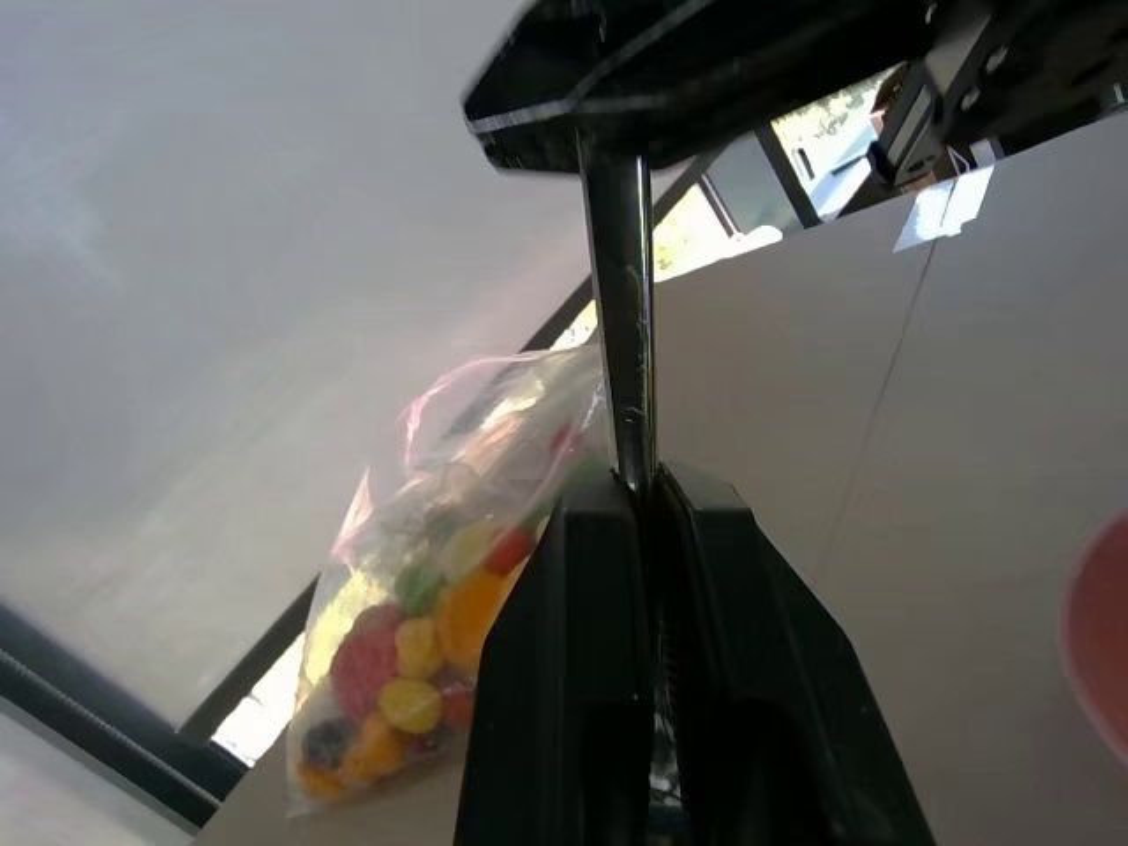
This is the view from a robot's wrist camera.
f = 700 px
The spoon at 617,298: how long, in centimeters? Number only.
4.0
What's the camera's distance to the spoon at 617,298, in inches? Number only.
3.3
